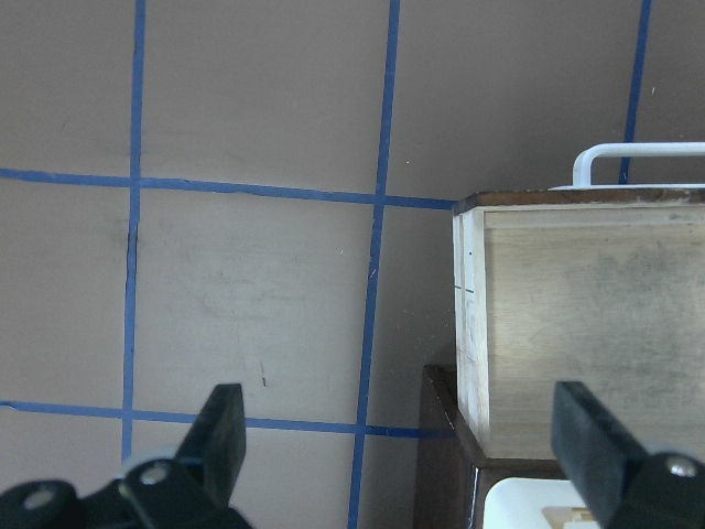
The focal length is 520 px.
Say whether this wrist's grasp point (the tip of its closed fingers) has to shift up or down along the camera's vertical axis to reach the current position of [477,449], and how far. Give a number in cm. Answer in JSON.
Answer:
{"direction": "down", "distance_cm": 8.5}

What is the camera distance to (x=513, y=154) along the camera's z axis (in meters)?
0.503

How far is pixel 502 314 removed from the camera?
395 mm

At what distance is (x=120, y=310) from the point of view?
1.676 feet

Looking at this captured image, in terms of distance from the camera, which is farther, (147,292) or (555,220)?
(147,292)

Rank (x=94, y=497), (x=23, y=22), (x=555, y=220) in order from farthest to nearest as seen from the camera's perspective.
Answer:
(x=23, y=22)
(x=555, y=220)
(x=94, y=497)

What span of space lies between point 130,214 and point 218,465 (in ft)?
1.435

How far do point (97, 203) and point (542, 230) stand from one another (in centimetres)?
41.0

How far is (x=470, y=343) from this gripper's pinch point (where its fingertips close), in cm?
22.5

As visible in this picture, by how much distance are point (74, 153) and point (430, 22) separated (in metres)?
0.363

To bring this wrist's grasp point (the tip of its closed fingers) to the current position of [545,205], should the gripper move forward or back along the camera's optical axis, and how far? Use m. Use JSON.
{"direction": "forward", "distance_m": 0.170}

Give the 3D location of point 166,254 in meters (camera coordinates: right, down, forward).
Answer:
(-0.191, -0.009, 0.506)

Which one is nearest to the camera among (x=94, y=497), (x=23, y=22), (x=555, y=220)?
(x=94, y=497)

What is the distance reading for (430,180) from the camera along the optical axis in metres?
0.504

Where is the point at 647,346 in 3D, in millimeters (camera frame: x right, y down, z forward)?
(221, 65, 398)

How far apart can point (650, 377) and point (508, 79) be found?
0.294 m

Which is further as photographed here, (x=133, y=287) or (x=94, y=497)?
(x=133, y=287)

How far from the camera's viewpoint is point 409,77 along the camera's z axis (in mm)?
494

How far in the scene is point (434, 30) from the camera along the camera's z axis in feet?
1.606

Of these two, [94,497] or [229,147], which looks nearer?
[94,497]

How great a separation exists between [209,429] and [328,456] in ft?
1.453

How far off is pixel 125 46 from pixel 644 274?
1.640 ft

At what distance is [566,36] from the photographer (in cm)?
49.3

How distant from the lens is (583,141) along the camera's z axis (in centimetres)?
50.4

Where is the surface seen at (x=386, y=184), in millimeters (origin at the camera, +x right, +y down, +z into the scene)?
(24, -77, 504)

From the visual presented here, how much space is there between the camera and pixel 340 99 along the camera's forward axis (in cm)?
49.5

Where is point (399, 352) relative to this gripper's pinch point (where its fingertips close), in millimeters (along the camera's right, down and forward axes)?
(27, 51, 361)
